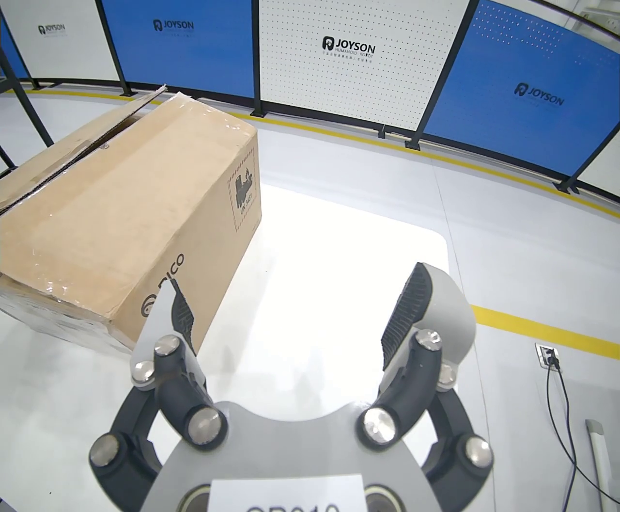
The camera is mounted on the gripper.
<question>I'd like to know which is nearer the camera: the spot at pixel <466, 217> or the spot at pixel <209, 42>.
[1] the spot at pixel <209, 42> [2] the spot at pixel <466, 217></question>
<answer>2</answer>
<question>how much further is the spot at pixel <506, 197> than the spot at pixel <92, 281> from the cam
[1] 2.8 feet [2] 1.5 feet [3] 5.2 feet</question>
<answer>3</answer>
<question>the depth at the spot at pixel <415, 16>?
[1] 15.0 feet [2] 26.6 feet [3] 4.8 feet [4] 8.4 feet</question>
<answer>3</answer>
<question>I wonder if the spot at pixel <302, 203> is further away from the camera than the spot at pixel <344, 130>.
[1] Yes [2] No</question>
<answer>2</answer>
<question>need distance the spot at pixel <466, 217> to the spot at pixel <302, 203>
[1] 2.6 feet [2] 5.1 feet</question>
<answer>2</answer>
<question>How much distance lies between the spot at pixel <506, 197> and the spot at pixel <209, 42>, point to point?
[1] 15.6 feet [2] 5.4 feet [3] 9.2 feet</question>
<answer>3</answer>
